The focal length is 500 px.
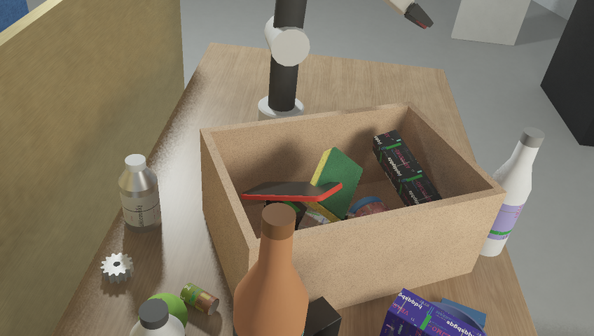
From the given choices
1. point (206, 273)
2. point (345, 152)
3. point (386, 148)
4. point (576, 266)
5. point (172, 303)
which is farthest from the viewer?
point (576, 266)

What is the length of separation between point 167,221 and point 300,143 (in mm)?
260

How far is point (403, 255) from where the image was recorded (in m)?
0.70

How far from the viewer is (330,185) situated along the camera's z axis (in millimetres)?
707

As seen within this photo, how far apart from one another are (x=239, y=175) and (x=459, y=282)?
0.40 meters

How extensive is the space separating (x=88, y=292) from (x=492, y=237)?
0.63 metres

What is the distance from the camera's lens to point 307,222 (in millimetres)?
730

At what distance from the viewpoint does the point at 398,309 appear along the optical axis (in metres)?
0.51

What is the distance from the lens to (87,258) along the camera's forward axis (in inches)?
37.42

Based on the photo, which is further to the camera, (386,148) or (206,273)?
(386,148)

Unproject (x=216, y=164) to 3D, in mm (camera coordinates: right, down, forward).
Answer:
(-113, -4, 694)

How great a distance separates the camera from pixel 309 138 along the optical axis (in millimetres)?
838

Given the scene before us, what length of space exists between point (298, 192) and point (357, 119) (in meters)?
0.22

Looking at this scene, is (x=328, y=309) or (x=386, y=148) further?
(x=386, y=148)

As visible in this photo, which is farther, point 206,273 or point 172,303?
point 206,273

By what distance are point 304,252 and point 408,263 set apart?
188 mm

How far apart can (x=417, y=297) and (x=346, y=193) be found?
240 mm

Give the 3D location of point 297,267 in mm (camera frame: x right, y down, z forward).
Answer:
(0, 125, 629)

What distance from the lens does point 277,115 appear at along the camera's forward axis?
1.07m

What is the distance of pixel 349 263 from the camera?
66.6 cm

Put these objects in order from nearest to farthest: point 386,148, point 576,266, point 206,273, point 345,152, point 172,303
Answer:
point 172,303, point 206,273, point 386,148, point 345,152, point 576,266

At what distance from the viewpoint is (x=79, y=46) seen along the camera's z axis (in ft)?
2.67

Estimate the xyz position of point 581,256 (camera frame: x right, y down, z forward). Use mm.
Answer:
(1023, 319, 1791)
